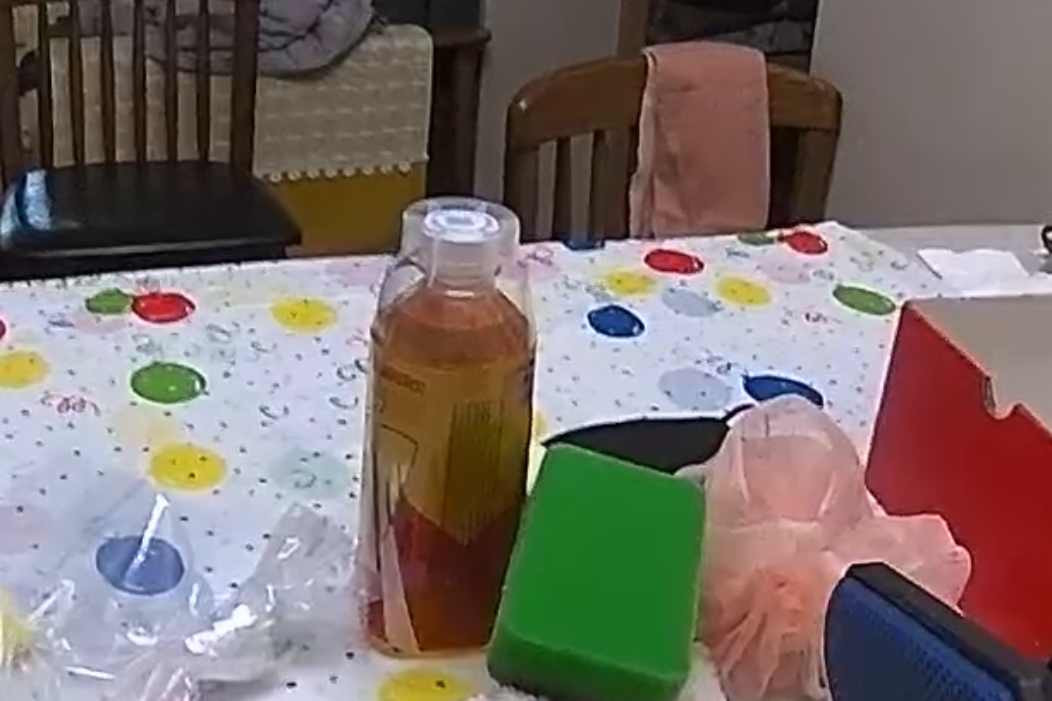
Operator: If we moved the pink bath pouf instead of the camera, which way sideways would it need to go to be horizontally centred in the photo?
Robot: left
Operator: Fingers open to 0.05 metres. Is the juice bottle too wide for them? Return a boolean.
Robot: true
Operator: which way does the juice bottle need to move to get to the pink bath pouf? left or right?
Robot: right
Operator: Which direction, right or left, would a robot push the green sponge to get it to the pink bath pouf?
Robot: right
